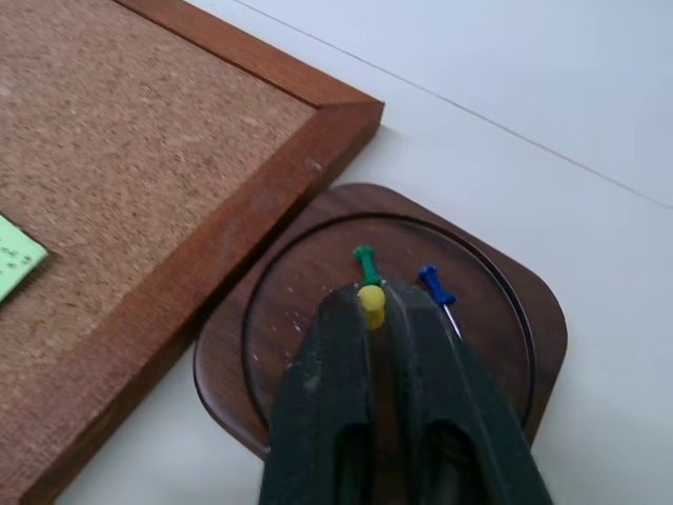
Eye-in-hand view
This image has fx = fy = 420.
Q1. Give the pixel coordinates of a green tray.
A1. This image doesn't seem to have a green tray in it.

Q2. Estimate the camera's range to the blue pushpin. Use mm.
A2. 125 mm.

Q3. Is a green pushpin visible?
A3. Yes.

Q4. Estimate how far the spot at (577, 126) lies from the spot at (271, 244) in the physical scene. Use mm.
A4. 151 mm.

